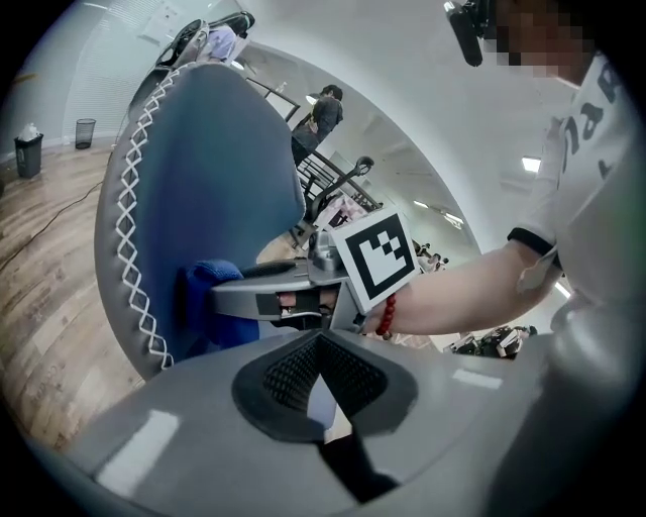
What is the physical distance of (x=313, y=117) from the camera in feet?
3.978

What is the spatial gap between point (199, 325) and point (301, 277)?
0.106 metres

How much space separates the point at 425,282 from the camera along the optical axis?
0.141 metres

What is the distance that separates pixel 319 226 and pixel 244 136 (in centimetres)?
142.7

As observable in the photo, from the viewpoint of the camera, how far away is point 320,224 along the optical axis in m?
1.548

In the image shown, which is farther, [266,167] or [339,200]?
[339,200]

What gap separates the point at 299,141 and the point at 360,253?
5.591ft

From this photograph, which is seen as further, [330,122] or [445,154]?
[445,154]

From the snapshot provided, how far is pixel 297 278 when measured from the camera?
116mm

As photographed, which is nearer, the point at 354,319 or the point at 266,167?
the point at 354,319

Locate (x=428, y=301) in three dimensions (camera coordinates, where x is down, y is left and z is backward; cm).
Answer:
(4.6, -11.2, -13.4)

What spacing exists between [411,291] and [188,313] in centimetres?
21.0

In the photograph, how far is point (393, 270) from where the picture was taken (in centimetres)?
11.1

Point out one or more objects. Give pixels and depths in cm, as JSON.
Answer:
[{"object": "cloth", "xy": [206, 278], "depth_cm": 11.0}]

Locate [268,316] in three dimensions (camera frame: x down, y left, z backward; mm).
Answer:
(47, 39, -111)

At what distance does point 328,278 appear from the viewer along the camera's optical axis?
0.104 metres

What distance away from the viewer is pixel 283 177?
290mm

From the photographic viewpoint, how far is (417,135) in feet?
6.003
